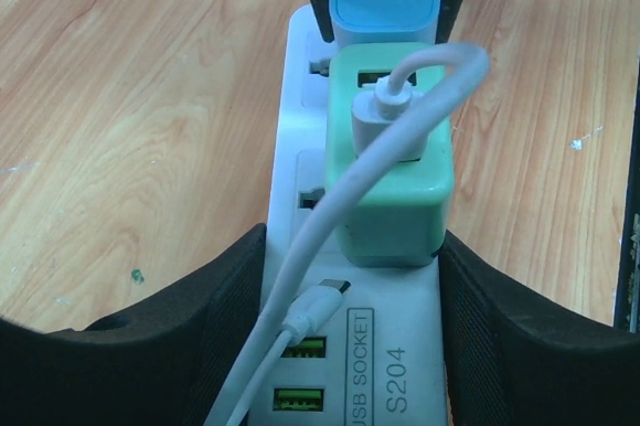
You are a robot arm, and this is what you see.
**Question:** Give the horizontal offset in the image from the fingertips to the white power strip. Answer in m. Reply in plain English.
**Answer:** The horizontal offset in the image from the tool tip to the white power strip is 0.006m to the right.

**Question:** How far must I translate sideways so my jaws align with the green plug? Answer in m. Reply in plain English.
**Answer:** The left-right offset of the green plug with respect to the end effector is 0.008m to the right.

